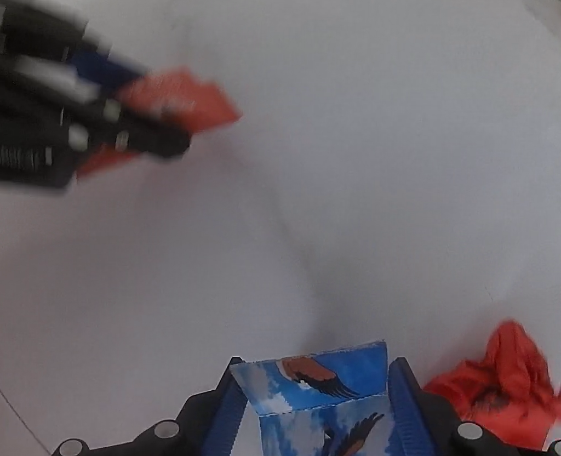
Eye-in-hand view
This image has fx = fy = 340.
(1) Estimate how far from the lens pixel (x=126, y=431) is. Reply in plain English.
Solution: About 14.2 cm from the camera.
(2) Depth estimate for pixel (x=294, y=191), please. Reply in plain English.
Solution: I'd estimate 18.5 cm.
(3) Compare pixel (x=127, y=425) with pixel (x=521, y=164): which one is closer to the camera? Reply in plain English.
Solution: Closer: pixel (x=127, y=425)
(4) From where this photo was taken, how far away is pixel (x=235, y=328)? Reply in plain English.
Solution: Roughly 16.0 cm from the viewpoint.
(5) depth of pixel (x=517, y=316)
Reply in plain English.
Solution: Pixel (x=517, y=316) sits about 15.2 cm away.
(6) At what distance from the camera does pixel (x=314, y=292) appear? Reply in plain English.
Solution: I'd estimate 16.4 cm.
